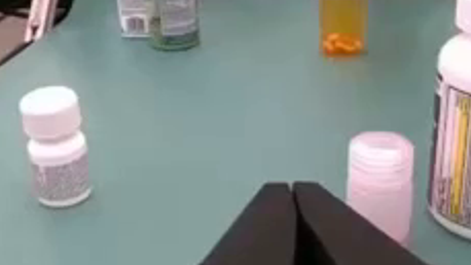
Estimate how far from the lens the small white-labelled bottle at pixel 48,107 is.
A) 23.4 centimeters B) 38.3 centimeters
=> B)
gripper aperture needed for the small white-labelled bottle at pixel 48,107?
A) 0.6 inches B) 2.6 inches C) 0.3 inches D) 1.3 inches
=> D)
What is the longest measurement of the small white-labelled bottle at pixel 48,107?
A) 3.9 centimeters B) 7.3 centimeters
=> B)
